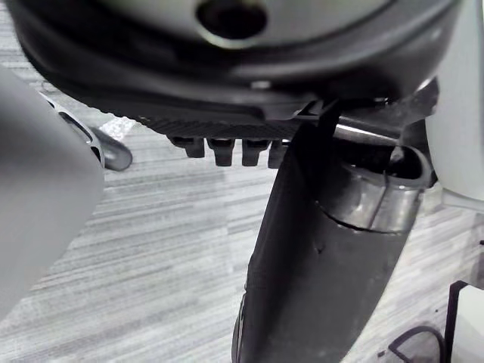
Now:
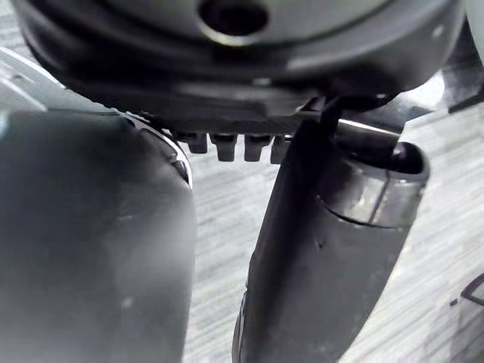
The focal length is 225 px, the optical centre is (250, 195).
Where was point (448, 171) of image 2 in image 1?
hidden
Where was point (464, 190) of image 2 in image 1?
[402, 258]
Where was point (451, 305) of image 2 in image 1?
[379, 356]
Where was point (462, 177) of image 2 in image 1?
hidden
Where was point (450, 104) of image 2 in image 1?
hidden
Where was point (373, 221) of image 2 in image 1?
moved
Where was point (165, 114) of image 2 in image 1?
on the gripper
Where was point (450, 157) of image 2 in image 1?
hidden
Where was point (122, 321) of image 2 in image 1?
out of view
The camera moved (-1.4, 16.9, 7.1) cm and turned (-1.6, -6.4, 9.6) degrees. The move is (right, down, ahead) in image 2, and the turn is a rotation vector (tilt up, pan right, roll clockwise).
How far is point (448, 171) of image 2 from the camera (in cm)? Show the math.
Same point in image 1: hidden, so can't triangulate
Depth by eye ≈ 94.9 cm
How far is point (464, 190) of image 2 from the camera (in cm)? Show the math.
Same point in image 1: (402, 258)
Lens distortion: small
Corrected for the turn = (402, 258) rotated by (1.6, 6.4, -9.6) degrees = (449, 226)
Shift in y = 226 - 190 = 36 px
Pixels from centre = 226 - 195 = 31 px
Depth = (focal length × move down - pixels from centre × move ahead) / shift = (225 × 16.9 - 31 × 7.1) / 36 = (3802.5 - 220.1) / 36 = 3582.4 / 36 = 99.5 cm
